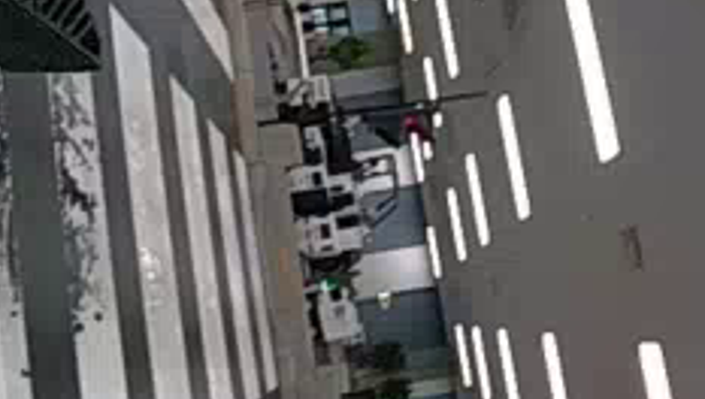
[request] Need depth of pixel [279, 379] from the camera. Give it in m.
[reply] Roughly 6.42 m.
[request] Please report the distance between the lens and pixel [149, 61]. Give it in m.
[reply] Roughly 3.85 m.
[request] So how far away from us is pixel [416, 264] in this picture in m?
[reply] Roughly 15.38 m.
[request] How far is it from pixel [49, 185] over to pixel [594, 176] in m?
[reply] Roughly 3.52 m.
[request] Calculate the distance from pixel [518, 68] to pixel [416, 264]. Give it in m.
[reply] Roughly 9.70 m.
